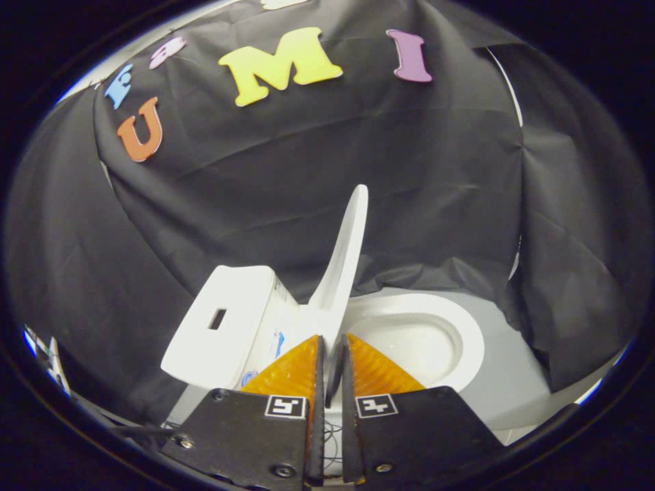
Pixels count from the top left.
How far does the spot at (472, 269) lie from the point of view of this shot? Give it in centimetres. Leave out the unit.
103.7
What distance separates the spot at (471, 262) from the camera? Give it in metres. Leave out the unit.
1.022
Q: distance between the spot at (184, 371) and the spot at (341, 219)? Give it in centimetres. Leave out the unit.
89.6
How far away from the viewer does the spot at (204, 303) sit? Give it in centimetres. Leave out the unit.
47.8
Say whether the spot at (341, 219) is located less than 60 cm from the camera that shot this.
No
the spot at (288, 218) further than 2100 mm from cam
No
